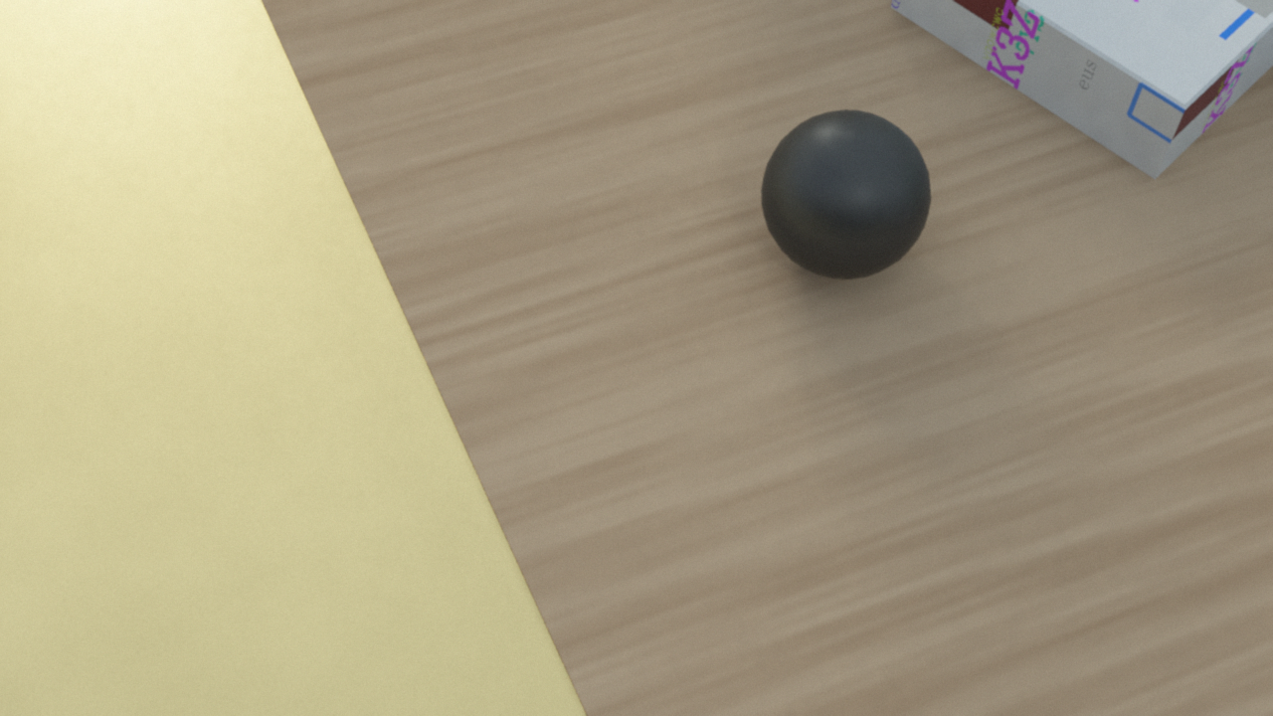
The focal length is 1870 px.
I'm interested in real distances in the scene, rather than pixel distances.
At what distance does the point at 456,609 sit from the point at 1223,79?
0.763 ft

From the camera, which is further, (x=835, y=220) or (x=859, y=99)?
(x=859, y=99)

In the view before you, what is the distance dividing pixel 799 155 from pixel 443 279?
0.293 feet

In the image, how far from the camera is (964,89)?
1.613ft

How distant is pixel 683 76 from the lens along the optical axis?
1.603 feet

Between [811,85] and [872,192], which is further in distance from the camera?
[811,85]

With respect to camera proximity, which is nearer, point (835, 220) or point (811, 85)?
point (835, 220)

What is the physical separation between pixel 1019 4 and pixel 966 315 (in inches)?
3.34

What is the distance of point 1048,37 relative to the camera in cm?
47.3

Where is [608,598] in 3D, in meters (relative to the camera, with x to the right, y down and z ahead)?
(-0.006, 0.051, 0.398)

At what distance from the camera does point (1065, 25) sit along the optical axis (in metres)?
0.469

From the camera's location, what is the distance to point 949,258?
0.458m

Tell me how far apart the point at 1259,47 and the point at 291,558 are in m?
0.273

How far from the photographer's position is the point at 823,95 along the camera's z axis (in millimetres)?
487

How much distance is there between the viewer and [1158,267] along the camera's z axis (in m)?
0.460

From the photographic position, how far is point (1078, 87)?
476mm

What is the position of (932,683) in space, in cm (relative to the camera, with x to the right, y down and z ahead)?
(6.2, 6.8, 39.1)
